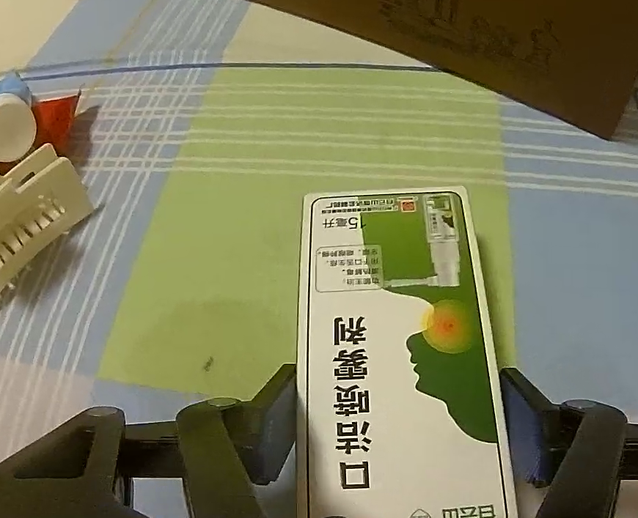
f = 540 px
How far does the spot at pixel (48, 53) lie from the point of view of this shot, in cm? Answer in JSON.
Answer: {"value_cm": 31.6}
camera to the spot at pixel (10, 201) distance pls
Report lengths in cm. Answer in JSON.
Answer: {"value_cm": 19.5}
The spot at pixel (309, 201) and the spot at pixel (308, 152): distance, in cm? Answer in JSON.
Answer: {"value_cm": 8.3}
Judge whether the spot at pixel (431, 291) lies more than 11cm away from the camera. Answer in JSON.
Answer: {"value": true}
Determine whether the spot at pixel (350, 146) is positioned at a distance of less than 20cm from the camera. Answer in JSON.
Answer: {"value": false}
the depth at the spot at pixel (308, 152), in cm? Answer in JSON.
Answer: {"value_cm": 23.9}
